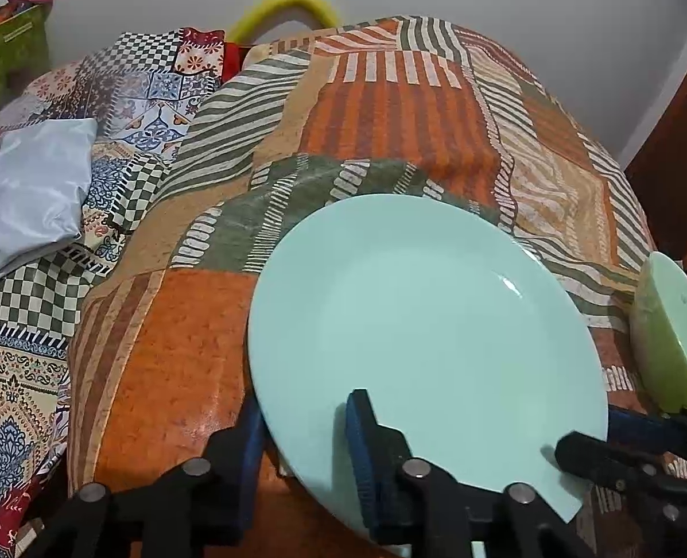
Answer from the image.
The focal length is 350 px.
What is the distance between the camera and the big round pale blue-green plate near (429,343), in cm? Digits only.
15.0
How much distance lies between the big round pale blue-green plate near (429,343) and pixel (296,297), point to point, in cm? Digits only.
6.2
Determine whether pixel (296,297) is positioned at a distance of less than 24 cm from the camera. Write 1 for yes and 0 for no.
1
